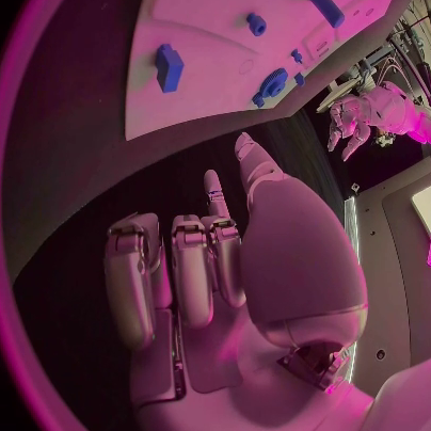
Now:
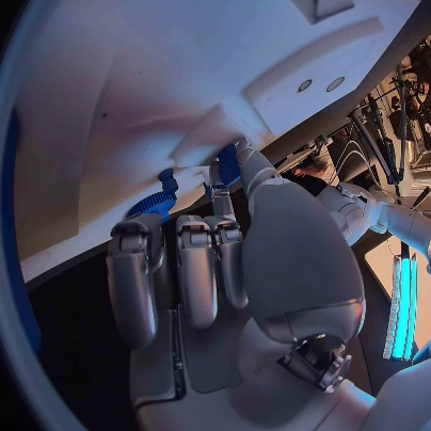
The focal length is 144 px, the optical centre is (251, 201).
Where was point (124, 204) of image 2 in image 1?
[271, 66]
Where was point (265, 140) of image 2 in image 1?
[332, 47]
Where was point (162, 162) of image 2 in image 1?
[299, 43]
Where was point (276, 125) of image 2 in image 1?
[342, 35]
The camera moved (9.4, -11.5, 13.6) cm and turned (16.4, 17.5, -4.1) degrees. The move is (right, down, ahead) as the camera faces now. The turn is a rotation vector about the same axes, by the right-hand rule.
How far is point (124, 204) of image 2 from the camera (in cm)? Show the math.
Same point in image 1: (271, 66)
Lens distortion: too large to triangulate
Depth ~ 10.2 cm
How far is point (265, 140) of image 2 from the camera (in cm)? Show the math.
Same point in image 1: (332, 47)
Lens distortion: too large to triangulate
Depth ~ 19.4 cm
